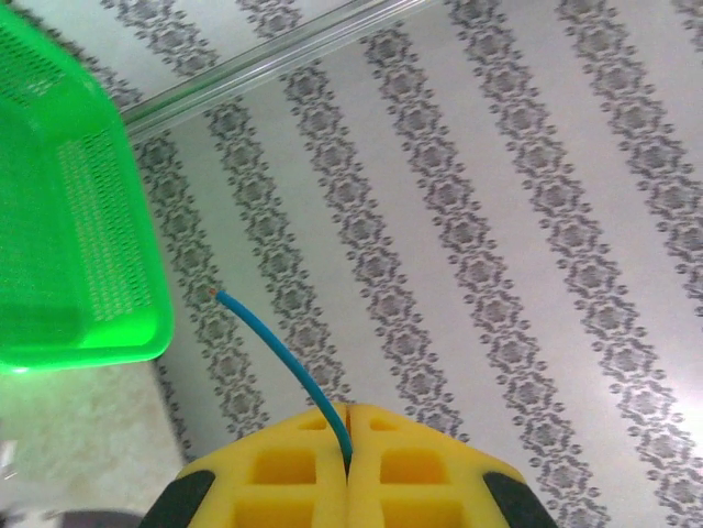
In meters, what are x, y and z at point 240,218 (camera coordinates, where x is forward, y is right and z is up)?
(0.672, -0.162, 0.076)

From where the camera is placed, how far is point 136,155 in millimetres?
705

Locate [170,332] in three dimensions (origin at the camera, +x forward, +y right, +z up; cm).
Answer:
(50.2, -20.2, -7.6)

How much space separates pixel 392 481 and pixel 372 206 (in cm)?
58.0

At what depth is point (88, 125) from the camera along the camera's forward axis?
21.73 inches

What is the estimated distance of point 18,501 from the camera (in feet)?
1.201

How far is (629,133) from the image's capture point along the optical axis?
580 millimetres

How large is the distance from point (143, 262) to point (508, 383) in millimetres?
504

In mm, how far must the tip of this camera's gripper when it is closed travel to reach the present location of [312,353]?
560

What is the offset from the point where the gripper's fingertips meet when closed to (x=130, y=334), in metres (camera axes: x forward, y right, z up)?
(0.401, -0.247, -0.043)

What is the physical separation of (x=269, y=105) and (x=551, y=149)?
1.381 feet

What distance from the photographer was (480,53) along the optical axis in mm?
620

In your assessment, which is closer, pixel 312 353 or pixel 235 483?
pixel 235 483

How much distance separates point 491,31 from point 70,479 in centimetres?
75.6

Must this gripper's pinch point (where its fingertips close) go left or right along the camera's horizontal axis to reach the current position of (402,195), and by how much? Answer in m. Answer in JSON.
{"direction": "right", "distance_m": 0.084}

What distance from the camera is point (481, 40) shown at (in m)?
0.620

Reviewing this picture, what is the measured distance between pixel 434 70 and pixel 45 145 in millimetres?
536

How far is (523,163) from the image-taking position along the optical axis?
0.604 metres

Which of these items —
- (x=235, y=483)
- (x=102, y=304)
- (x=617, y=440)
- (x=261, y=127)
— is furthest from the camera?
(x=261, y=127)

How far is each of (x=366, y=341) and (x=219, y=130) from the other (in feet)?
1.318

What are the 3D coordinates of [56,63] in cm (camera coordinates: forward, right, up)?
(49.6, -33.4, 23.7)

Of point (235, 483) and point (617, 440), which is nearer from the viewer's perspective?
point (235, 483)

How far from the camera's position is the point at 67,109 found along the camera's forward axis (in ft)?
1.769

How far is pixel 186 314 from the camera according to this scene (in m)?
0.680

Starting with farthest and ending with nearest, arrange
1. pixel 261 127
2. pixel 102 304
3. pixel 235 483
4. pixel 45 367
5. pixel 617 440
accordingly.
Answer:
pixel 261 127
pixel 617 440
pixel 102 304
pixel 45 367
pixel 235 483

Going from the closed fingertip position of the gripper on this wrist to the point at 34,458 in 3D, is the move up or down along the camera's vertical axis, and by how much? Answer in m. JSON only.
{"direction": "down", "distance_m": 0.141}

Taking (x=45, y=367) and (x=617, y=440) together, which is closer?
(x=45, y=367)
